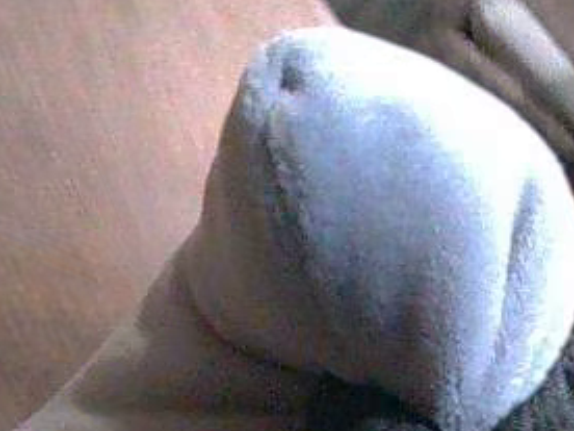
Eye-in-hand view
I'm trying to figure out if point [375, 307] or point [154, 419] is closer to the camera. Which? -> point [375, 307]
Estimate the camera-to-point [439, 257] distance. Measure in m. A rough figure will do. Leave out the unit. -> 0.07
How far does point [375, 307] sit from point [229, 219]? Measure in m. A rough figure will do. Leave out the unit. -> 0.02
